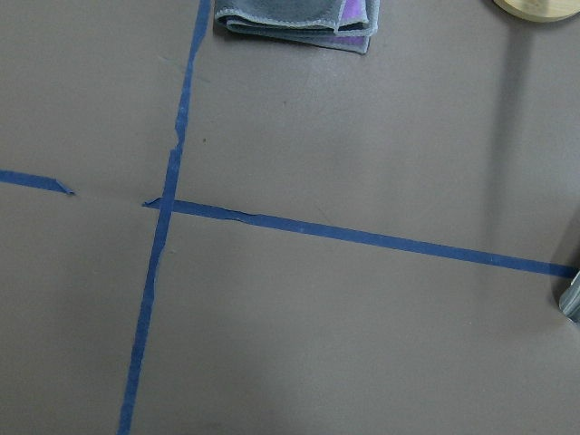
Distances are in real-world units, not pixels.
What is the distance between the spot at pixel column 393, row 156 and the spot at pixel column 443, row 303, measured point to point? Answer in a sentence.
The distance is about 13.2 centimetres.

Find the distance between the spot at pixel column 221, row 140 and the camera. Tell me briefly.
About 34.7 centimetres.

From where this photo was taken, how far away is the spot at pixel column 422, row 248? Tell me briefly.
35.5 centimetres from the camera.

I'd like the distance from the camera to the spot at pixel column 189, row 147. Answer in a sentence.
The spot at pixel column 189, row 147 sits about 34.5 centimetres away.

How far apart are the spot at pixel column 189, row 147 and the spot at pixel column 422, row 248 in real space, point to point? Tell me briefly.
~21.3 centimetres

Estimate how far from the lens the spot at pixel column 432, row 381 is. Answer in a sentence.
Its depth is about 35.2 centimetres.

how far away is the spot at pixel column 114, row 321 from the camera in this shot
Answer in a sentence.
It's about 33.7 centimetres away.

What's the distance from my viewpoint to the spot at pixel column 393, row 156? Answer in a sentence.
I'd say 35.6 centimetres.

